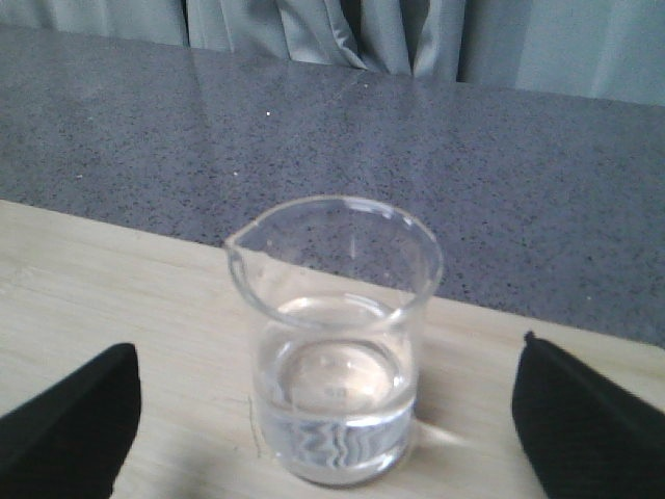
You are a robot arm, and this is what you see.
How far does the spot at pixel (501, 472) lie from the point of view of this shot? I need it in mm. About 137 mm.
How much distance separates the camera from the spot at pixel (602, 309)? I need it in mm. Around 216 mm.
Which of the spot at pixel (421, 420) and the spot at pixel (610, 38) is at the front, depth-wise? The spot at pixel (421, 420) is the nearer one.
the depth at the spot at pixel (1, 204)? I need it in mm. Roughly 247 mm from the viewpoint.
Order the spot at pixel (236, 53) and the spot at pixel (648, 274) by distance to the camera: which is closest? It's the spot at pixel (648, 274).
